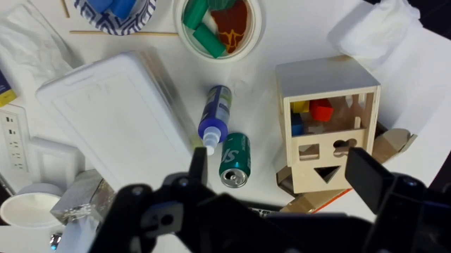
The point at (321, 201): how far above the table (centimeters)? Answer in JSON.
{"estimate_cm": 13.5}
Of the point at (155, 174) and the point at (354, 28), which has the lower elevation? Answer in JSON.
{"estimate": "point at (354, 28)"}
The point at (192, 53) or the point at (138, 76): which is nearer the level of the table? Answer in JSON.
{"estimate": "point at (192, 53)"}
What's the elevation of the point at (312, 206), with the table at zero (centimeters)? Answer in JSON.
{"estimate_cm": 13.4}
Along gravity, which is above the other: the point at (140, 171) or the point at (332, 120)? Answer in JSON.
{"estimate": "point at (140, 171)"}
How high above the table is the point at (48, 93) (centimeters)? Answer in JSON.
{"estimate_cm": 13.0}
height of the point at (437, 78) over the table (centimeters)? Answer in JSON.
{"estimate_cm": 0.0}
